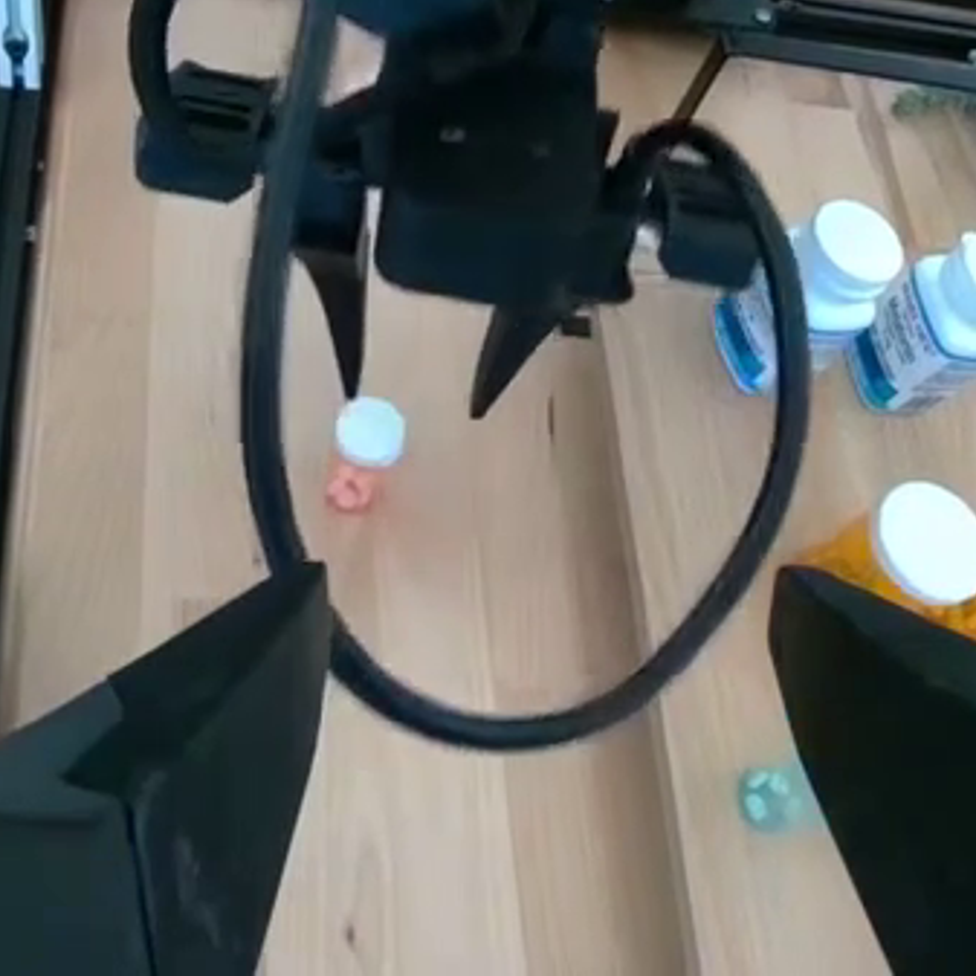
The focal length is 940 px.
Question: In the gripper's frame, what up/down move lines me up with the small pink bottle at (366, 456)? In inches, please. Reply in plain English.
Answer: Shift 2.8 inches down.

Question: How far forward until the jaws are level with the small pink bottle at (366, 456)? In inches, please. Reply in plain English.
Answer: Roughly 9.3 inches.

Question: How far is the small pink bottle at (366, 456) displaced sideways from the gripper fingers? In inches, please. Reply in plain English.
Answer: Estimate: 1.8 inches to the left.

